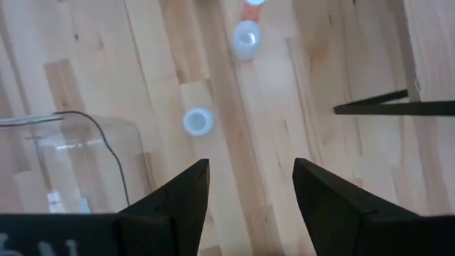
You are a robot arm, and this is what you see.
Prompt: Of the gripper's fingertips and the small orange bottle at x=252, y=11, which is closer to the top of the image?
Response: The small orange bottle at x=252, y=11

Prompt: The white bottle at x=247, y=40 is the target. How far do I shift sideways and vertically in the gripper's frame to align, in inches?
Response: Right by 0.3 in, then up by 2.3 in

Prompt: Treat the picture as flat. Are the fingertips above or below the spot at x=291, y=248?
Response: Above

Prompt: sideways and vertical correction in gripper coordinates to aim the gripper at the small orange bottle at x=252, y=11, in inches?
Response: Right by 0.6 in, then up by 3.5 in

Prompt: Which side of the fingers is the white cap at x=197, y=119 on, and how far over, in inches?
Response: Left by 1.9 in

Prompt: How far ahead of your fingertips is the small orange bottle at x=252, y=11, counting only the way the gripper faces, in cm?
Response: 20.9 cm

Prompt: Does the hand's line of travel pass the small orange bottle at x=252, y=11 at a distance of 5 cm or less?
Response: No

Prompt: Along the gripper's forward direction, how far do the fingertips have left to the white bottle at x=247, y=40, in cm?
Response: 18.2 cm

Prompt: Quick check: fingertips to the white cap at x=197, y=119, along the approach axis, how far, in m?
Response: 0.168 m

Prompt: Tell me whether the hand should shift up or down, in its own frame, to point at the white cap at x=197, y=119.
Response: Down

